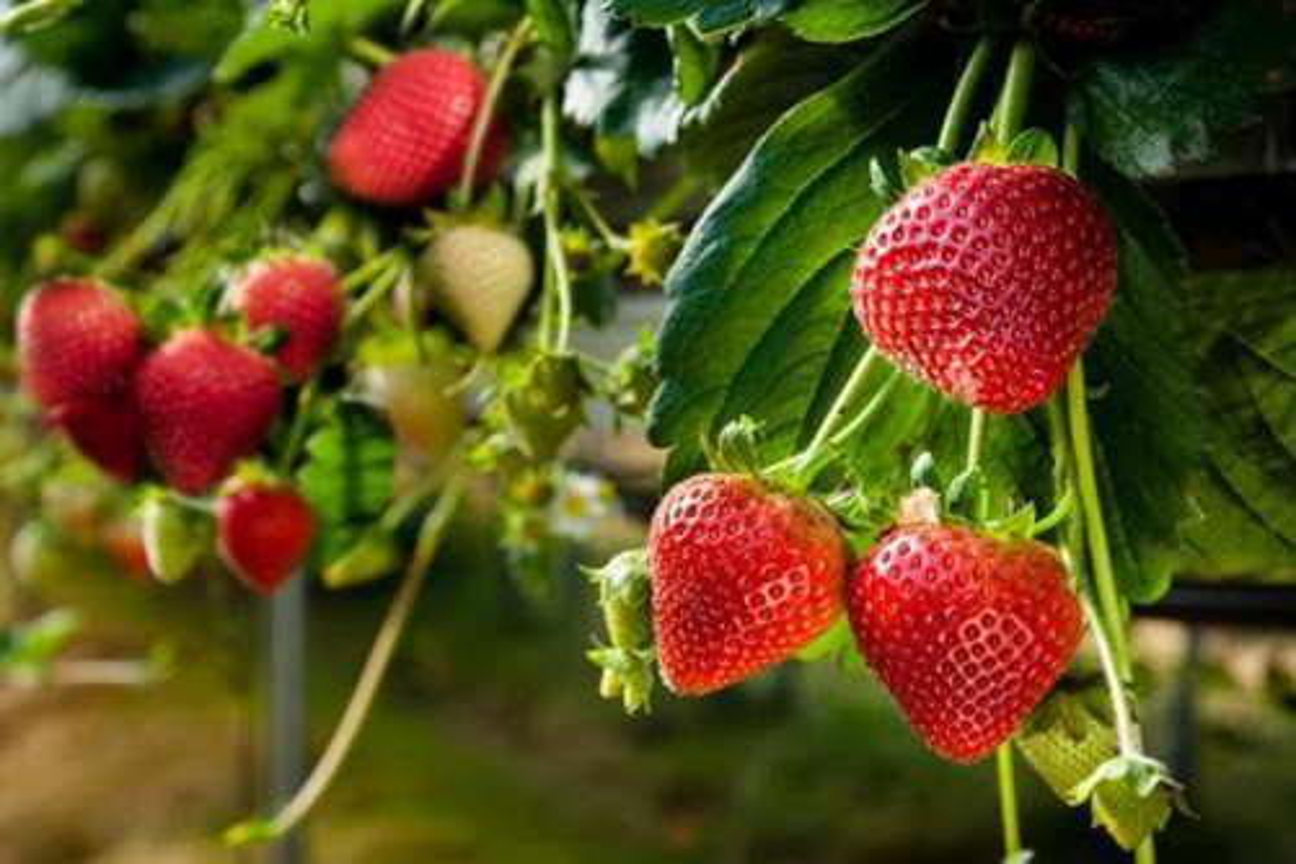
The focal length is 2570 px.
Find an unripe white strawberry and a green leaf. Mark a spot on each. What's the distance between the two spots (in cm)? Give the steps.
Unripe white strawberry: pixel (479, 280), depth: about 53.4 cm
Green leaf: pixel (785, 254), depth: about 42.6 cm
Difference in the image plane: about 5.8 cm
Depth difference = 53.4 - 42.6 = 10.8 cm
Straight-line distance = sqrt(difference in the image plane^2 + depth difference^2) = sqrt(5.8^2 + 10.8^2) = 12.3 cm
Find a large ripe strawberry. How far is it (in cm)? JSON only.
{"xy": [986, 283], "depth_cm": 38.1}
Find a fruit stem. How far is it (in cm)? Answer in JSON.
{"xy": [366, 673], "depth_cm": 70.4}
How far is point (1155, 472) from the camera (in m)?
0.423
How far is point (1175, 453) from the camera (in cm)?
42.2
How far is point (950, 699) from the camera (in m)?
0.397
